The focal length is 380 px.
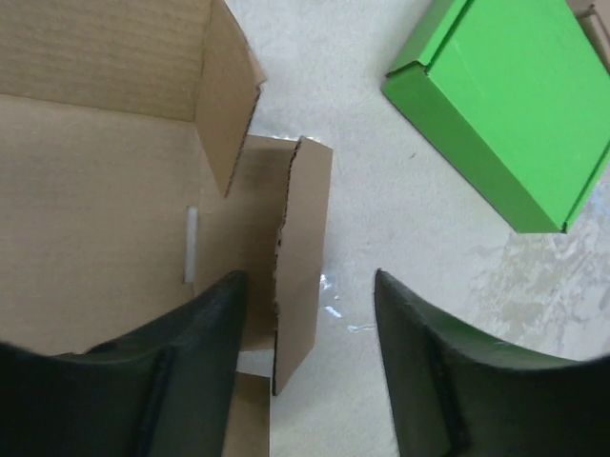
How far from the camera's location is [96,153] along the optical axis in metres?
0.13

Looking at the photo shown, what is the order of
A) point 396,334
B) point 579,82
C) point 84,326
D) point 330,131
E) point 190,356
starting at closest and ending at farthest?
point 190,356
point 396,334
point 84,326
point 330,131
point 579,82

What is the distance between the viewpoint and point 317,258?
13.9cm

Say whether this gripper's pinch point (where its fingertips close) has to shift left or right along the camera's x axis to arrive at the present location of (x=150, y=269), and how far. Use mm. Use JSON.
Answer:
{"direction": "left", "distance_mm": 60}

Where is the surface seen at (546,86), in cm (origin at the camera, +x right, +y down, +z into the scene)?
(11.1, -7.0, 17.5)

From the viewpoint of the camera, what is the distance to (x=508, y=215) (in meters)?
0.21

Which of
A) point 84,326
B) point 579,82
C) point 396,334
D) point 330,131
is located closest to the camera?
point 396,334

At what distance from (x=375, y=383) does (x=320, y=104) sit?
139mm

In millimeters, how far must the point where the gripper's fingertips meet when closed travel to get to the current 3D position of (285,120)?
65

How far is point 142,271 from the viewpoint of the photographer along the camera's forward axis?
0.14 metres

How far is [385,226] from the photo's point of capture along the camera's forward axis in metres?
0.18

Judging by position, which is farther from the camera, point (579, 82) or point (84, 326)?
point (579, 82)

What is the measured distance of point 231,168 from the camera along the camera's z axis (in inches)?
4.21

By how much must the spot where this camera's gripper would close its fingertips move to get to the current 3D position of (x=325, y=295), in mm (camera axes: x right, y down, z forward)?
(7, 10, 23)

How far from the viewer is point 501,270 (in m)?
0.22

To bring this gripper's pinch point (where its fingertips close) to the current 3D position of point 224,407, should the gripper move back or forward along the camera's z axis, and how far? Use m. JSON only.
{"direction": "back", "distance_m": 0.036}

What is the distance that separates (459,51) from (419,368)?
0.13m

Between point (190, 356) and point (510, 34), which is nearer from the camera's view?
point (190, 356)

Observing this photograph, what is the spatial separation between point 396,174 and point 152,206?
0.357 ft

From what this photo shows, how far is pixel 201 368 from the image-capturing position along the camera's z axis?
0.297 ft

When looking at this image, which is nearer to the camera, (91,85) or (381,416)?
(91,85)

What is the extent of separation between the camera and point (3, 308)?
0.404 feet

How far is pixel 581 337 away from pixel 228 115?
288mm

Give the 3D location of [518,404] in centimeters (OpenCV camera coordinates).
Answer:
(2.8, 2.3, 5.1)

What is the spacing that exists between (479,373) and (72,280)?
0.13m

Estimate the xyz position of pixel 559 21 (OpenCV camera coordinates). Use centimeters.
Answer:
(11.5, -9.9, 17.2)

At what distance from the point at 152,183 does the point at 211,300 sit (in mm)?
54
